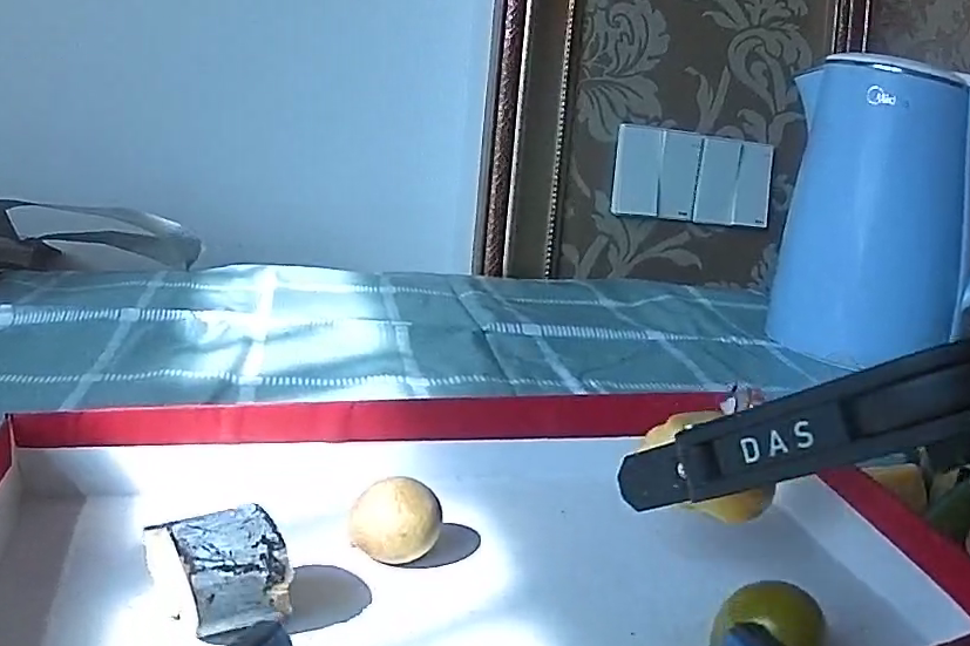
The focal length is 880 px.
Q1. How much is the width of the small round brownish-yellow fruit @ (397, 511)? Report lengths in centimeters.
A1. about 3.0cm

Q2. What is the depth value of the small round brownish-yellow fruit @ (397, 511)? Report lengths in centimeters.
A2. about 28.1cm

